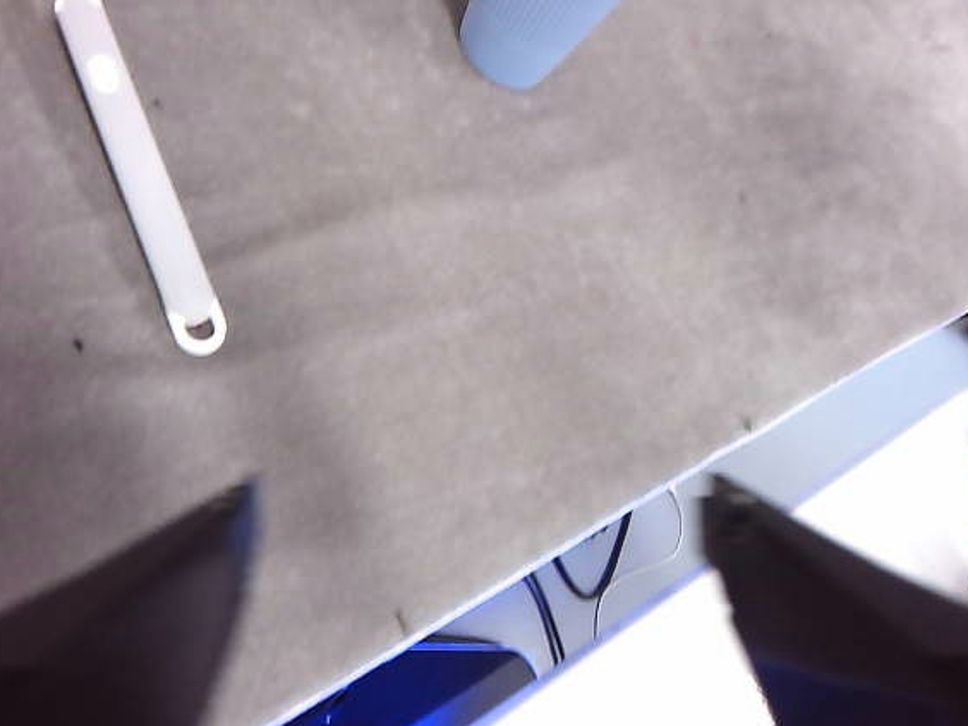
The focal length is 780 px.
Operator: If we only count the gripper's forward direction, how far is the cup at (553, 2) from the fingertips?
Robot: It's 0.277 m.
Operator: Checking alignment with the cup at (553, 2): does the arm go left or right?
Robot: Right, judging by the image.
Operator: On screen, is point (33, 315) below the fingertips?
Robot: No.
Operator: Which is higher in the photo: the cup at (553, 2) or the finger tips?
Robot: The cup at (553, 2) is higher in the photo.
